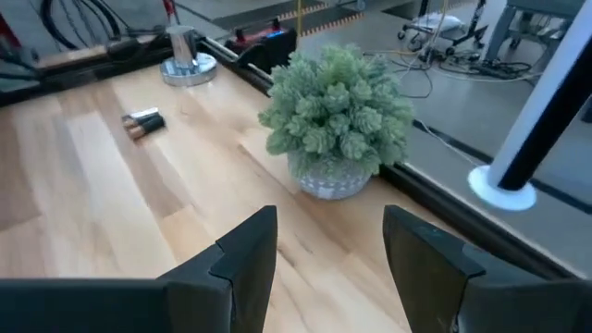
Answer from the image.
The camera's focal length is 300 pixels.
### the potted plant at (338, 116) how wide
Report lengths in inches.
5.0

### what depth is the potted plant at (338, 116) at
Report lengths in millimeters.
248

